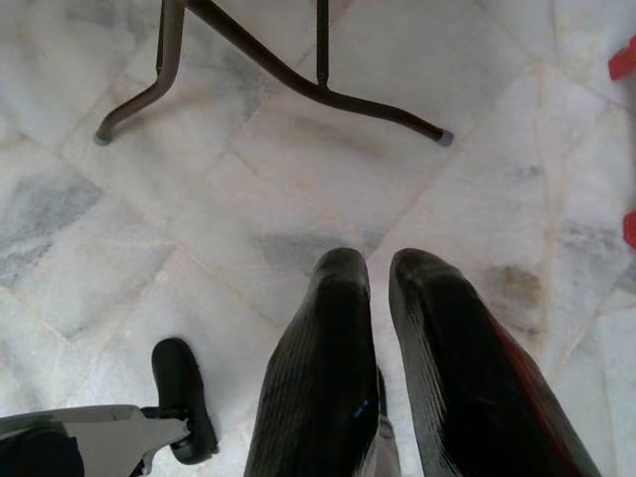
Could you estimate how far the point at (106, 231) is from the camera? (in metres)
0.726 meters
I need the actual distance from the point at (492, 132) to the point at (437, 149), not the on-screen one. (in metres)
0.101 meters
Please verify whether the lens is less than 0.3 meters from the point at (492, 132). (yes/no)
No
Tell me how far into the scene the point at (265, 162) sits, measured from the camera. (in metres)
0.719 meters
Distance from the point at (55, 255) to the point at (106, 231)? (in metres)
0.107 meters
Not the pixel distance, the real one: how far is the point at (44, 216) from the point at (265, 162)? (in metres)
0.434 meters
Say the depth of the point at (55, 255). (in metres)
0.729 meters
